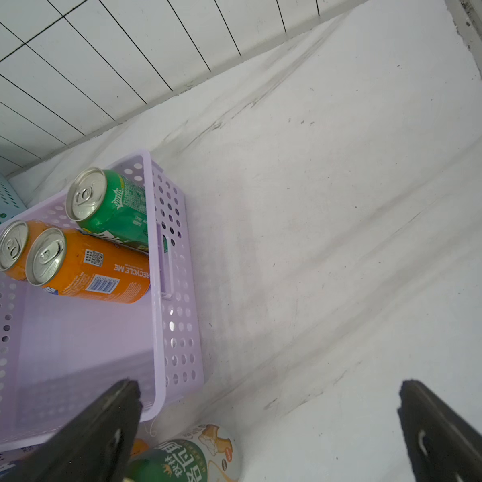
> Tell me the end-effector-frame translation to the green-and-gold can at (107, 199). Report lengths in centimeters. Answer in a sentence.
Shift 16.0 cm to the left, 0.4 cm up and 18.8 cm forward.
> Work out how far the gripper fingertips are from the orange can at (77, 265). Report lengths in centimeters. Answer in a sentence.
The gap is 25.3 cm.
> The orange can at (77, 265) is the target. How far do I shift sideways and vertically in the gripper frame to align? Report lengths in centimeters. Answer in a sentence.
To center the orange can at (77, 265) on the tool axis, the gripper moves 18.9 cm to the left and 4.9 cm down.
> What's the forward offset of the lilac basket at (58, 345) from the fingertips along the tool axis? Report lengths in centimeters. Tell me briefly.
Around 21.4 cm forward.
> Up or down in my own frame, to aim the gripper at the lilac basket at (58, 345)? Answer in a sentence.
In gripper coordinates, pointing straight at the lilac basket at (58, 345) requires the gripper to move down.
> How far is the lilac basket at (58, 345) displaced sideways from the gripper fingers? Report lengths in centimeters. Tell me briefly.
Around 30.0 cm to the left.
